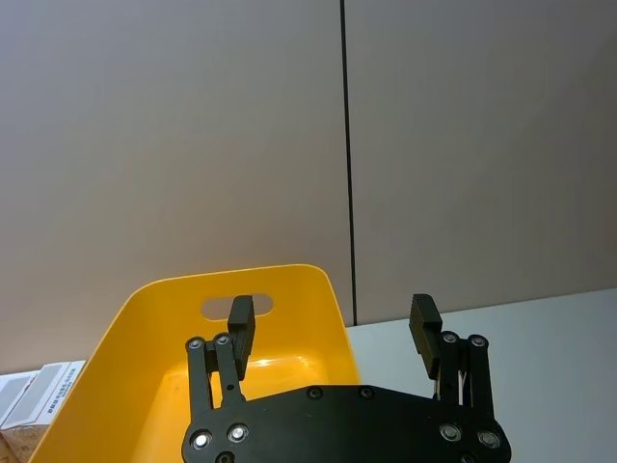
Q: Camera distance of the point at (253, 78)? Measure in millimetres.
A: 357 millimeters
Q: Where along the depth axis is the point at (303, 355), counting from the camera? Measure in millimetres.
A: 440 millimeters
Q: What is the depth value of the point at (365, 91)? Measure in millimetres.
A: 373 millimeters
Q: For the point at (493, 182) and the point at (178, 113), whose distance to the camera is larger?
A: the point at (493, 182)
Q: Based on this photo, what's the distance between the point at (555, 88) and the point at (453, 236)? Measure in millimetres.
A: 188 millimeters
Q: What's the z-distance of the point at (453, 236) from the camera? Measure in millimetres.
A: 454 millimeters
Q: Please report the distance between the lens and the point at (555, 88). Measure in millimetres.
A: 392 millimeters
